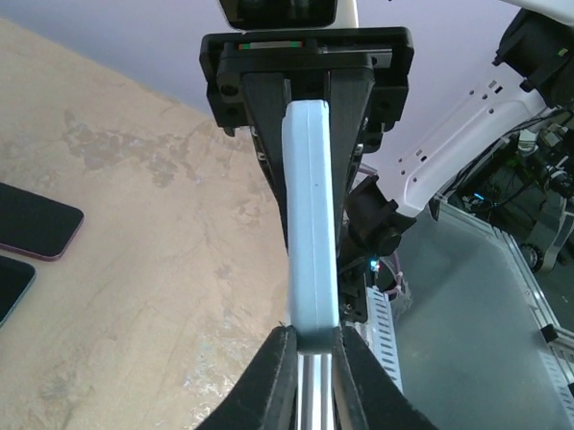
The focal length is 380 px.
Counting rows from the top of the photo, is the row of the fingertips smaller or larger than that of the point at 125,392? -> smaller
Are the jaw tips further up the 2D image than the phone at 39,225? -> no
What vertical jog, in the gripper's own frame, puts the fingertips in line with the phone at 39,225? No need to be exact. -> 10 centimetres down
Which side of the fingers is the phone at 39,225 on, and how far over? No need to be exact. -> 28 centimetres to the left
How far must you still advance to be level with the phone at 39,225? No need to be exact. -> roughly 26 centimetres
